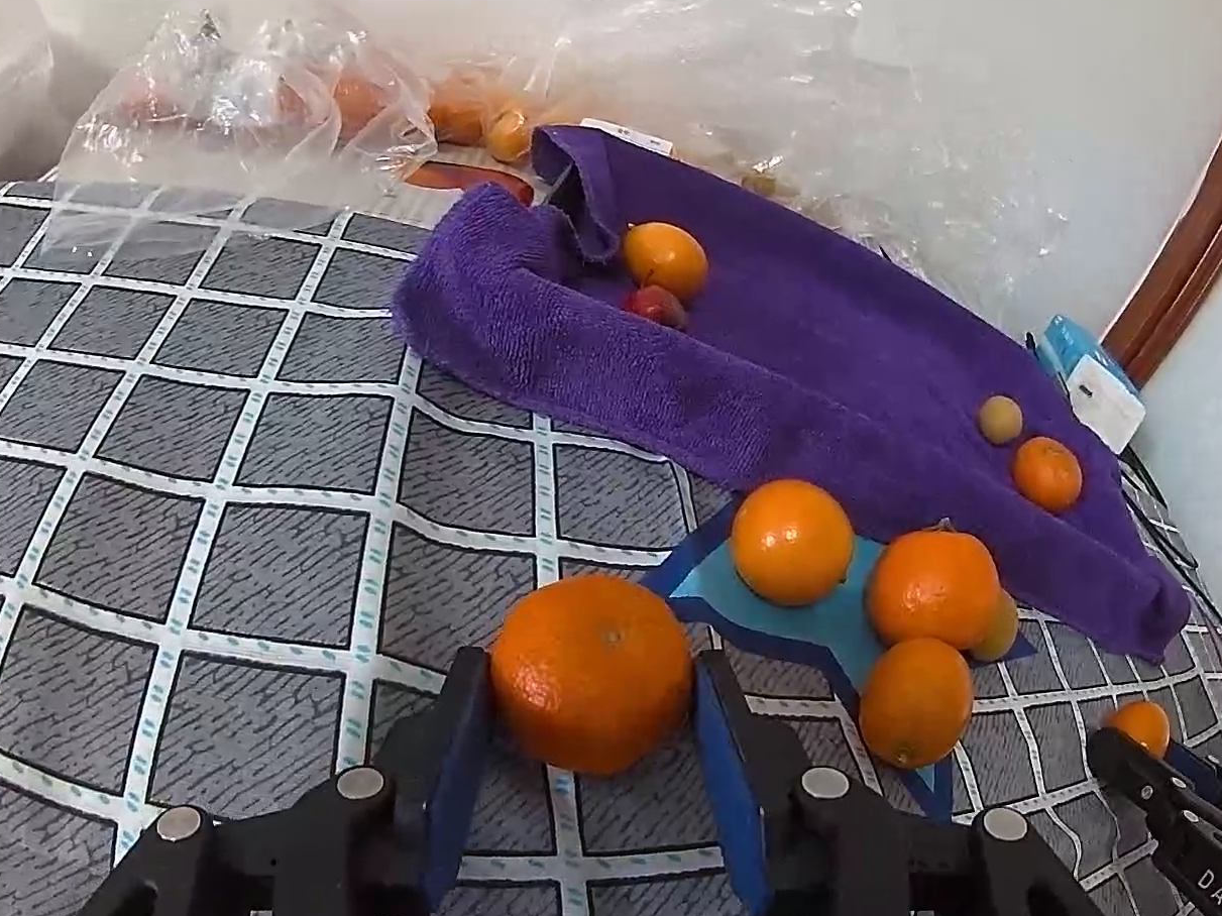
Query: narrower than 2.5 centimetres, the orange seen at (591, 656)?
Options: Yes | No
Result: No
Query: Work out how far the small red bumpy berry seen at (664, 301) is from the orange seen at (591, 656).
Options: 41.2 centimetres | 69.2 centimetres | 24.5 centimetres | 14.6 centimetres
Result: 14.6 centimetres
